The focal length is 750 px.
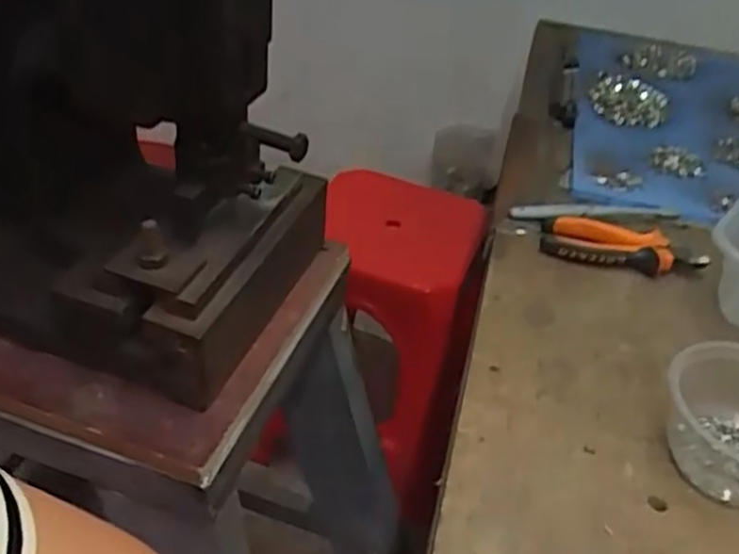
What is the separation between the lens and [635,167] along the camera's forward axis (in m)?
0.803

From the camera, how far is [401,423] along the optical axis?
1.177m

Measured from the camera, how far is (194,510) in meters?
0.561

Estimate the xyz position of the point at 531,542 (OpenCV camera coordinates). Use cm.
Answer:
(9.8, 16.1, 45.6)

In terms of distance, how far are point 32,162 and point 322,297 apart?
10.55 inches

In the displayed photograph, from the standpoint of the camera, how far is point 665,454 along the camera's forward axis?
516 millimetres

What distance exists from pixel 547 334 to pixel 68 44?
1.324ft

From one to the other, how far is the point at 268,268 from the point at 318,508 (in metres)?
0.556

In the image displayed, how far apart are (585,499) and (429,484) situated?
0.720m

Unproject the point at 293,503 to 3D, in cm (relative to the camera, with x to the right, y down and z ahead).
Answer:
(-10.7, 32.1, 106.8)

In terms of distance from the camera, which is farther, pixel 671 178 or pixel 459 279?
pixel 459 279

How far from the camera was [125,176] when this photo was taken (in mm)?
531

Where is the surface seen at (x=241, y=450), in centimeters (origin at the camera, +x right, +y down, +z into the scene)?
(-9.9, 13.5, 58.5)

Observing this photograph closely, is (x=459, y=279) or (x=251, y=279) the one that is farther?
(x=459, y=279)

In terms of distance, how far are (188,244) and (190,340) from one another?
86 millimetres

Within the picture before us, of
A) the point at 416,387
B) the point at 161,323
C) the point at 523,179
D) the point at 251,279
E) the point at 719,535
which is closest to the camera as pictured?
the point at 719,535

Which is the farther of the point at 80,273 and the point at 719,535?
the point at 80,273

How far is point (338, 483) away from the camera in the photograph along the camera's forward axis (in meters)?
0.980

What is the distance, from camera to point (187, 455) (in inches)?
20.80

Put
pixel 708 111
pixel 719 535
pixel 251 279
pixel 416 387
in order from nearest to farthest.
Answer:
pixel 719 535 < pixel 251 279 < pixel 708 111 < pixel 416 387

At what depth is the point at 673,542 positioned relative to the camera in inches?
18.40

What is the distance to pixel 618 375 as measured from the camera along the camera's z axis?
576mm

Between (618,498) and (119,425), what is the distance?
1.153ft
